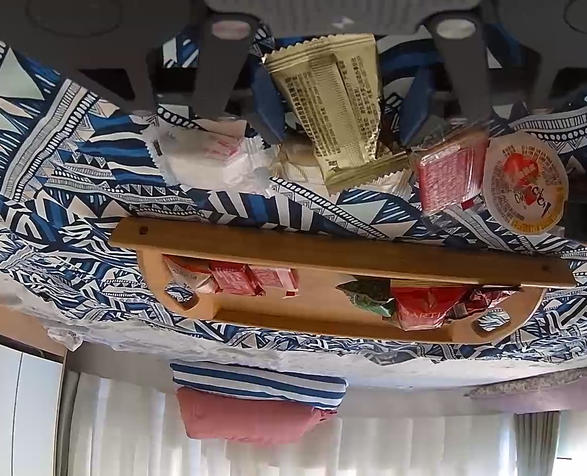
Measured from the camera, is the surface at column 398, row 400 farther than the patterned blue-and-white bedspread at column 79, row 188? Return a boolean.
True
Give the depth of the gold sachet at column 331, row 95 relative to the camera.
About 13.7 cm
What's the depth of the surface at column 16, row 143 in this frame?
About 20.3 cm
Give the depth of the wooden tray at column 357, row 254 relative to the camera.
About 27.2 cm
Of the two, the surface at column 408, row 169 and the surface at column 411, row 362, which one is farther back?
The surface at column 411, row 362
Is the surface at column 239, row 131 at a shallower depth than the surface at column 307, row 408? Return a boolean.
True
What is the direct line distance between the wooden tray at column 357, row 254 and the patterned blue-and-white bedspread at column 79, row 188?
About 21.2 cm
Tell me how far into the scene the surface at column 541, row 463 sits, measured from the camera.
About 128.3 cm
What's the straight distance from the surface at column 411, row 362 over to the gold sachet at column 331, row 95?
About 82.7 cm
